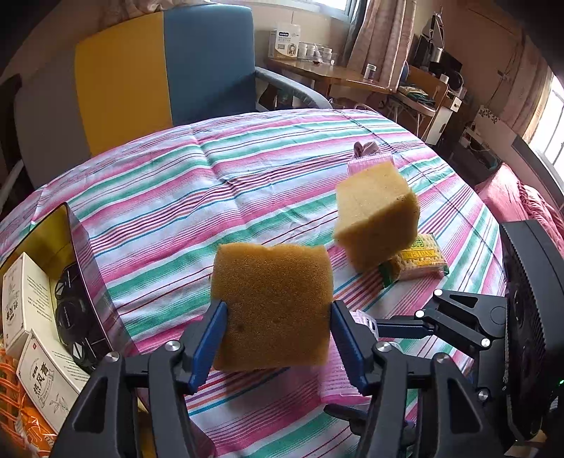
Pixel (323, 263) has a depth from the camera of twelve centimetres.
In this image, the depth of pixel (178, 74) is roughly fifty-five centimetres.
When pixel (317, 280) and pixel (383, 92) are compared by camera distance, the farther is pixel (383, 92).
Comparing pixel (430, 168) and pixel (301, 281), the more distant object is pixel (430, 168).
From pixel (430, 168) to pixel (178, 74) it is eighty-seven centimetres.
